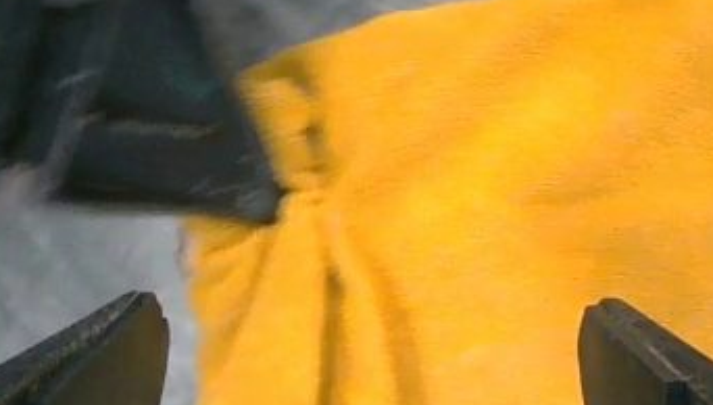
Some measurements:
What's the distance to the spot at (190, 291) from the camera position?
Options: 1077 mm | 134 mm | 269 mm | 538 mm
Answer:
269 mm
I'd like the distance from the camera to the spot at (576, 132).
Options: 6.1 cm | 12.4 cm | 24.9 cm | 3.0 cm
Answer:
24.9 cm
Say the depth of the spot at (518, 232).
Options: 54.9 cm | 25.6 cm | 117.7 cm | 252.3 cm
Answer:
25.6 cm
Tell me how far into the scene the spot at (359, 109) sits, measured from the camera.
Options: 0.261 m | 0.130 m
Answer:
0.261 m
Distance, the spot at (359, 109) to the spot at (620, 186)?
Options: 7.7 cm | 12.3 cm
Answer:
7.7 cm
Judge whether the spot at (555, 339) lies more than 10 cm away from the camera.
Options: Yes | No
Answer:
Yes
